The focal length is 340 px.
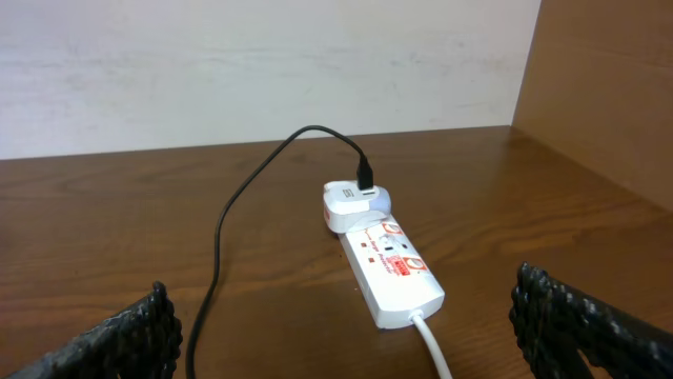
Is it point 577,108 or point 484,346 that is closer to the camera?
point 484,346

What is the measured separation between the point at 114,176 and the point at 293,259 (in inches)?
12.70

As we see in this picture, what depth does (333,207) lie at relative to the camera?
344mm

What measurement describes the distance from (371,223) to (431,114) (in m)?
0.390

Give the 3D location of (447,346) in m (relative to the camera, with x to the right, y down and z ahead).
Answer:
(0.091, 0.127, 0.271)

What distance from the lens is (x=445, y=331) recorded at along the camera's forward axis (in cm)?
28.3

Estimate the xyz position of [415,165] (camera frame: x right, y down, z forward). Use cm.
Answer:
(13.3, -3.5, 54.8)

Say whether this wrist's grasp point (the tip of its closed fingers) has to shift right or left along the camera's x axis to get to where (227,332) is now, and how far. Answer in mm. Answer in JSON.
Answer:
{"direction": "left", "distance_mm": 86}

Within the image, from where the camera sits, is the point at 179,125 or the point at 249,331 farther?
the point at 179,125

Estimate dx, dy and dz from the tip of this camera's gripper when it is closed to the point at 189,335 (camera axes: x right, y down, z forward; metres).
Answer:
(-0.115, 0.084, 0.178)

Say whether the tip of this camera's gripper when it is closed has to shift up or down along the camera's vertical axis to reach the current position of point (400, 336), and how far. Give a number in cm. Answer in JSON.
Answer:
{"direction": "down", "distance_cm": 8.6}

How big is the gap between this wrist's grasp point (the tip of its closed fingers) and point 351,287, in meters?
0.235

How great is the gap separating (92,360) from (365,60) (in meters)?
0.584

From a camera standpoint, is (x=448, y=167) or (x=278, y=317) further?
(x=448, y=167)

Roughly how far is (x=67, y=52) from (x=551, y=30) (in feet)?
2.542

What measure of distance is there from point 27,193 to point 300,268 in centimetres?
39.2

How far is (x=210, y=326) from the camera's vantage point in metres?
0.280

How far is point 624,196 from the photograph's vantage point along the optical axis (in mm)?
480

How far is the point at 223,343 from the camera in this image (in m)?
0.267

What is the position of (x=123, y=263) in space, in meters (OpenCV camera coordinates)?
(-0.211, 0.076, 0.341)

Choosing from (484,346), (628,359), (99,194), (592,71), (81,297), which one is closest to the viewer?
(628,359)

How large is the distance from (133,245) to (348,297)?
238 millimetres

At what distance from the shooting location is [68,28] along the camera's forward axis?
468 millimetres

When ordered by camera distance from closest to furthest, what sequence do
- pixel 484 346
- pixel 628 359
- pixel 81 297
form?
pixel 628 359, pixel 484 346, pixel 81 297

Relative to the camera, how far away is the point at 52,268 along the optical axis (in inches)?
13.03

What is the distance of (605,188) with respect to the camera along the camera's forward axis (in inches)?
19.65

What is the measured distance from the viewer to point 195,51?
20.38 inches
